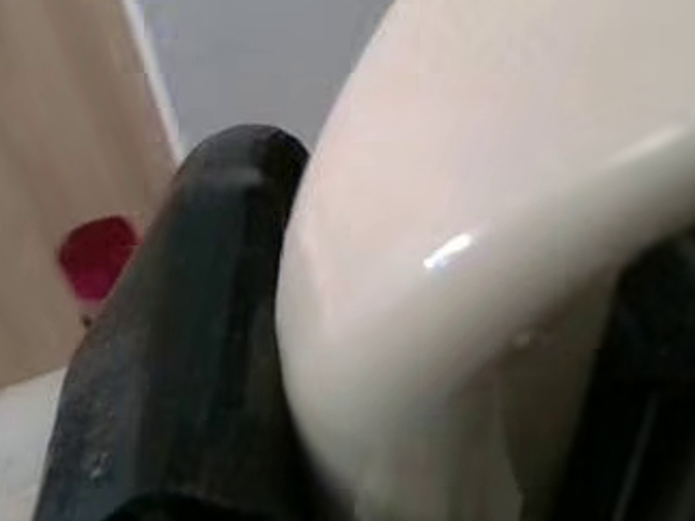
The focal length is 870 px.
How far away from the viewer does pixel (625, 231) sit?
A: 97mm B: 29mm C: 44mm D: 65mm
D

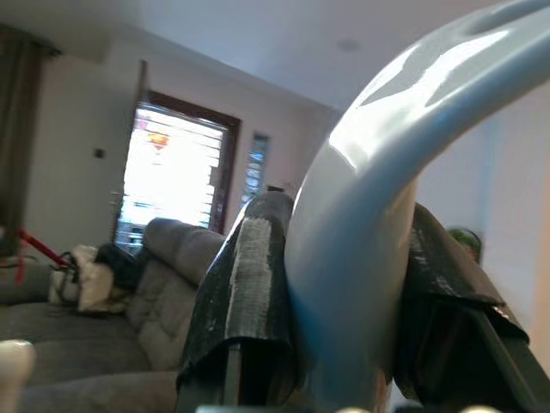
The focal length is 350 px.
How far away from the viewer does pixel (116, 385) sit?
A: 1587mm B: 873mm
B

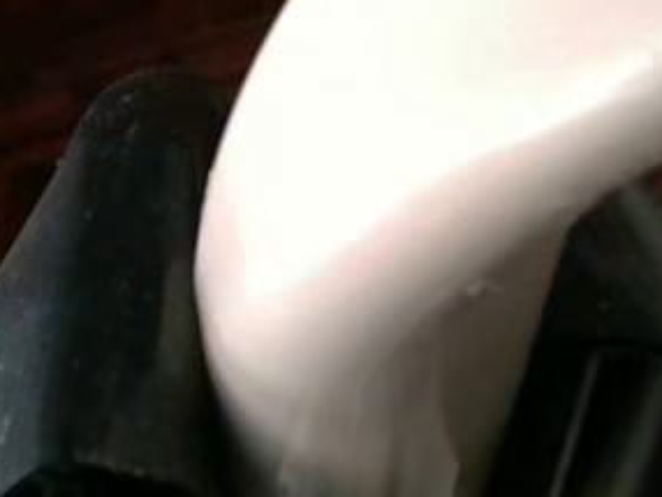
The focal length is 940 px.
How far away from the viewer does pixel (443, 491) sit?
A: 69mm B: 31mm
A

